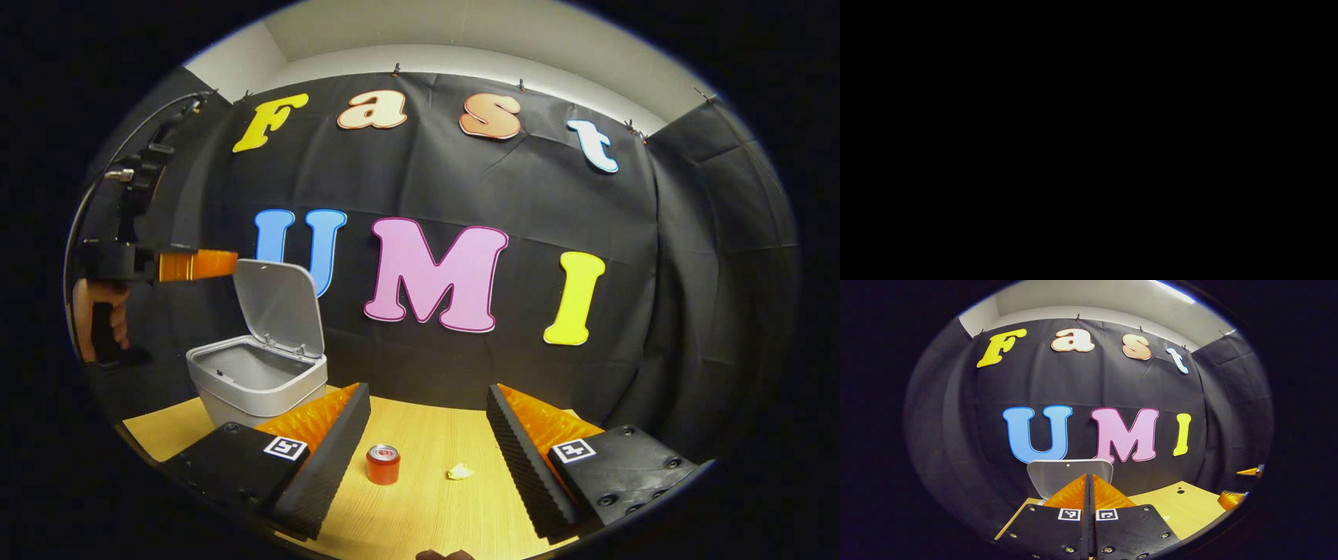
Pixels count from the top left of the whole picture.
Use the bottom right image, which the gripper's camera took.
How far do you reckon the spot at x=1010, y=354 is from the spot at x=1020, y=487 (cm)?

Around 87.2 centimeters, point to point.

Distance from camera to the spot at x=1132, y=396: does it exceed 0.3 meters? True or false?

True.

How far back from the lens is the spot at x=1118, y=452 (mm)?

Looks like 600 millimeters.

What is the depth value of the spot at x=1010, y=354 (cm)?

That's 48.6 centimeters.

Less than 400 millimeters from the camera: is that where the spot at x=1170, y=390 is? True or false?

False.

